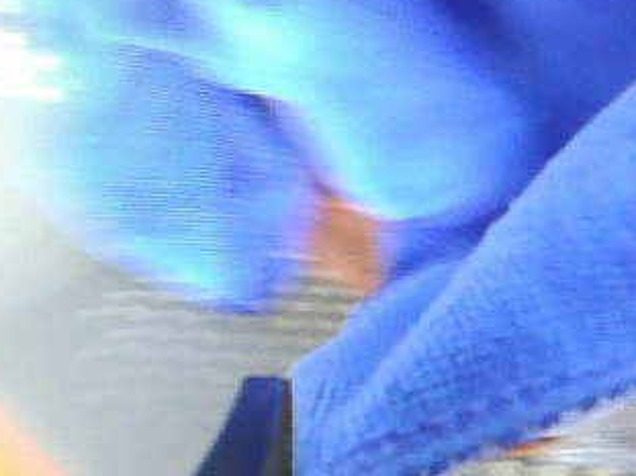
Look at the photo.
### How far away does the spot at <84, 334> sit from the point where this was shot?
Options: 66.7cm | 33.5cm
33.5cm

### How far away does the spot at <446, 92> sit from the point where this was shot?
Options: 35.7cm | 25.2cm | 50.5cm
25.2cm

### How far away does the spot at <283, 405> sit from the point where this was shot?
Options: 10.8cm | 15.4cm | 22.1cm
10.8cm

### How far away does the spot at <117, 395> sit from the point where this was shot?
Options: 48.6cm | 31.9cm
31.9cm

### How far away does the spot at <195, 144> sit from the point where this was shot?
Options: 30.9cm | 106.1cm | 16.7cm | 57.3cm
30.9cm

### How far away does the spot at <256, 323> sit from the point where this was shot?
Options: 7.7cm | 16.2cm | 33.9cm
33.9cm

